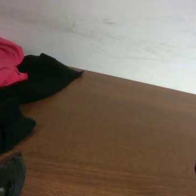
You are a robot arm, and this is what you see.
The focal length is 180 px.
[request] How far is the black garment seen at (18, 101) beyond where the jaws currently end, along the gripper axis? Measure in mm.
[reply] 254mm
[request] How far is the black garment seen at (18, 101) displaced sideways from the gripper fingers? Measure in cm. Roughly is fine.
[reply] left by 19cm
